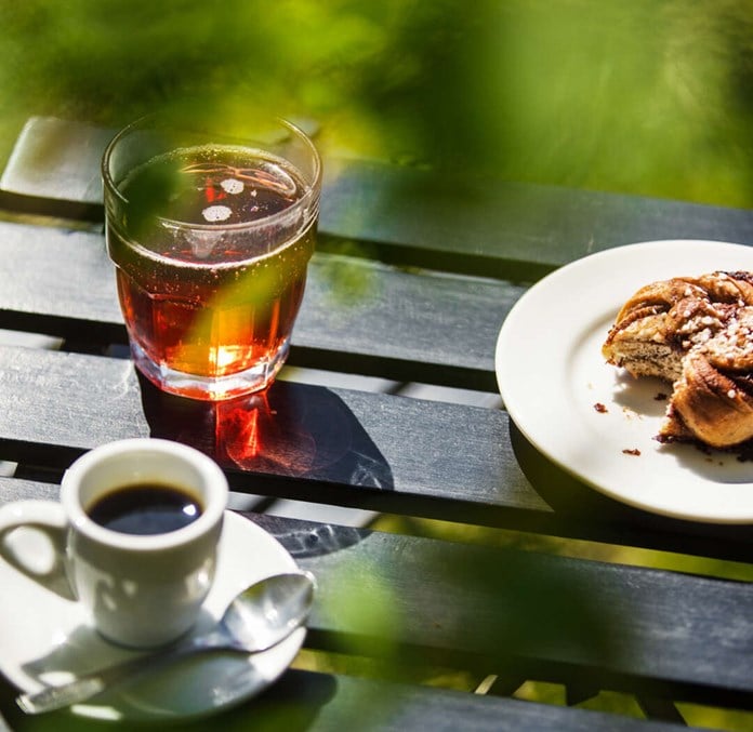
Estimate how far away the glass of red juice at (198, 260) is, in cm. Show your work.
Opposite edges: (211, 134), (211, 400)
Real size across the line of sight: about 11.2 cm
Size in pixels = 400 - 134 = 266 px
Focal length: about 2300 px
Distance = focal length * real size / size in pixels = 2300 * 11.2 / 266 = 96.8 cm
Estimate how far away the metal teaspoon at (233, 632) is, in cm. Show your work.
Opposite edges: (26, 713), (312, 575)
Real size across the line of sight: about 11.8 cm
Size in pixels = sqrt((312 - 26)^2 + (713 - 575)^2) = 318 px
Distance = focal length * real size / size in pixels = 2300 * 11.8 / 318 = 85.3 cm
